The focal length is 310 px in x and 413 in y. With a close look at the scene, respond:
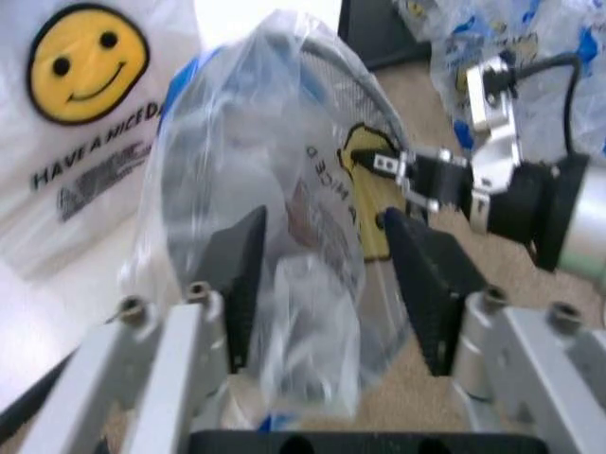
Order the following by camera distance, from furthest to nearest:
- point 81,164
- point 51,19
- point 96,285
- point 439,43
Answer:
1. point 439,43
2. point 96,285
3. point 81,164
4. point 51,19

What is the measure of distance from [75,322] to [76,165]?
0.250 meters

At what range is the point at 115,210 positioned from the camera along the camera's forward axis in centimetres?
44.8

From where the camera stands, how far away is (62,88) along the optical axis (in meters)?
0.323

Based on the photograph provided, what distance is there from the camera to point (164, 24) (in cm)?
37.9

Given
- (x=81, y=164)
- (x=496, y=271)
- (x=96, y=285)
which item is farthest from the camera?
(x=496, y=271)

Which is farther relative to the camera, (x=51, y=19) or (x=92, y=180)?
(x=92, y=180)

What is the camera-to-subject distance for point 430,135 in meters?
0.980

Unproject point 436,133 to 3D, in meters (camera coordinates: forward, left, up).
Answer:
(0.986, -0.438, 0.229)

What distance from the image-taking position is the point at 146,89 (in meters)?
0.397

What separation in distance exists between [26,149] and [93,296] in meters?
0.252

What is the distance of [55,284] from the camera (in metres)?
0.451

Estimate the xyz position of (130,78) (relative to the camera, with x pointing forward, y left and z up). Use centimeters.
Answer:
(37.6, 21.1, 13.8)

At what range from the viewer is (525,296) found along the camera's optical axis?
0.736 meters

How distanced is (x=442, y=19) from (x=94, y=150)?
1075 mm

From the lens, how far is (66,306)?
0.484m

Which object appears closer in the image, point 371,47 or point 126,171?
point 126,171

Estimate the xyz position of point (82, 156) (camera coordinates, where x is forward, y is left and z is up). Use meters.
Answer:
(0.371, 0.266, 0.066)

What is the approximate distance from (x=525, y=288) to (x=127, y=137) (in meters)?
0.870

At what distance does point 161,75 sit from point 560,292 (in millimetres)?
931

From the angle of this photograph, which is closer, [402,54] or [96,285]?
[96,285]

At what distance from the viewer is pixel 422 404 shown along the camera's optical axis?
0.602 meters

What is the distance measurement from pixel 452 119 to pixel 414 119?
12.5cm
